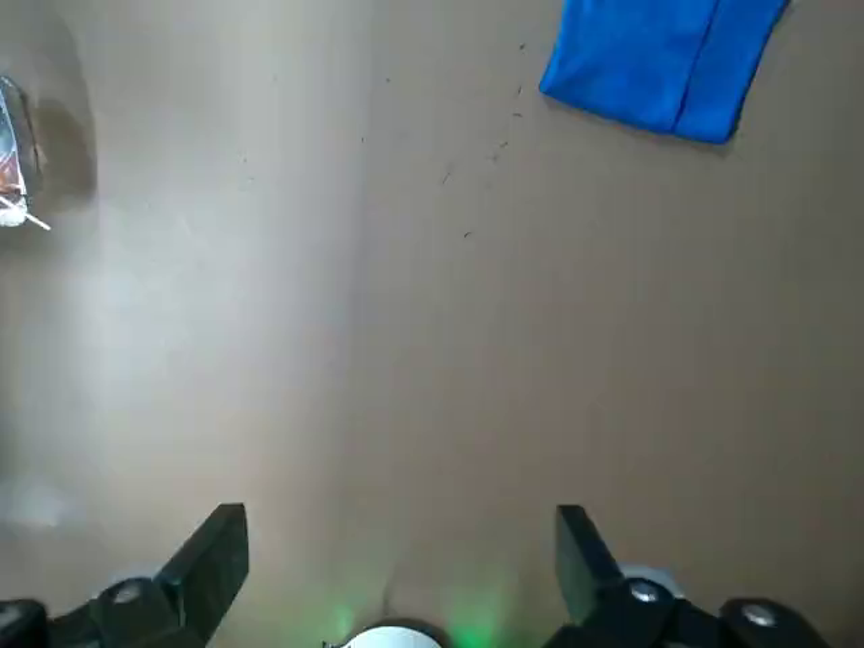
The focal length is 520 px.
To line the gripper up with the dishcloth, it should move 20.3 cm to the right and 24.5 cm up.
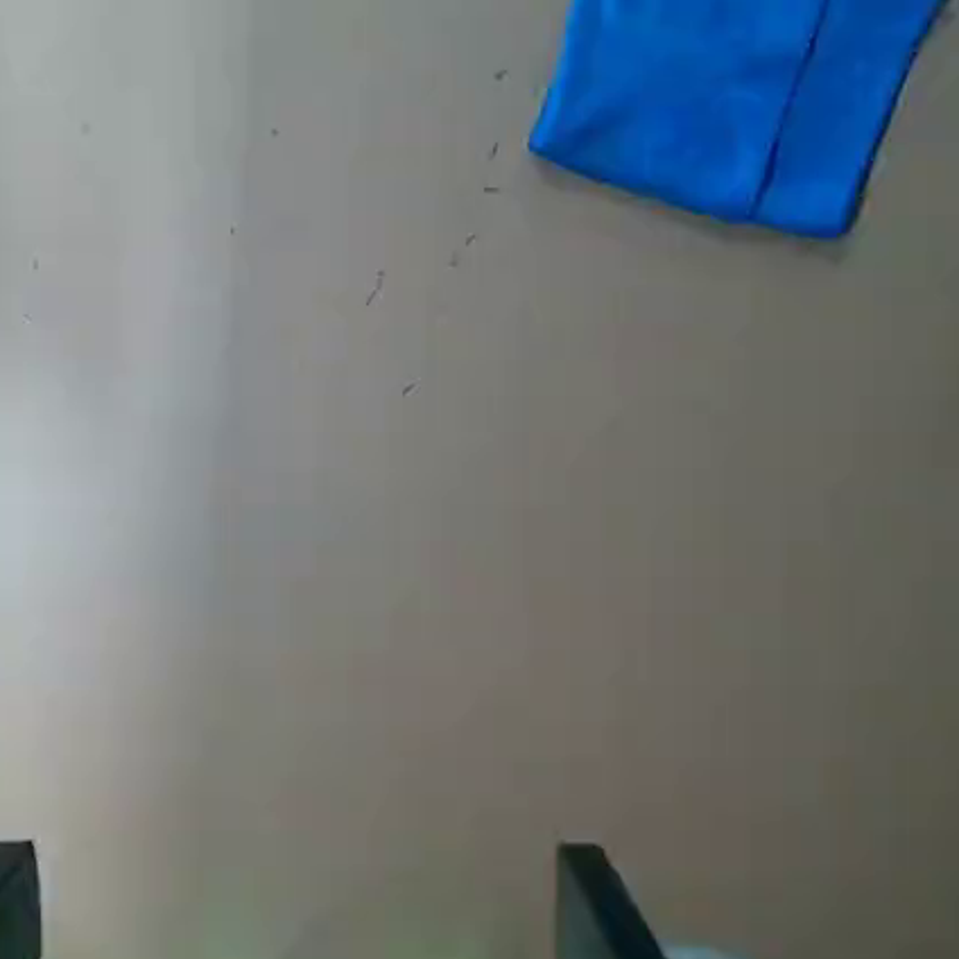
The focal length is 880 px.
To line the gripper up with the dishcloth, it should move 20.1 cm to the right and 24.5 cm up.
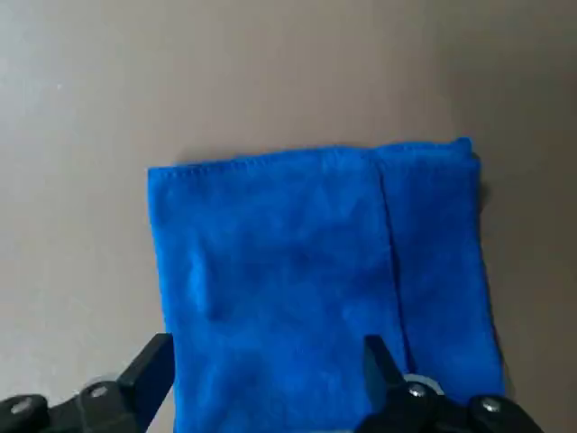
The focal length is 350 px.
To line the gripper up with the dishcloth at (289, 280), it should move 0.9 cm to the right and 2.1 cm up.
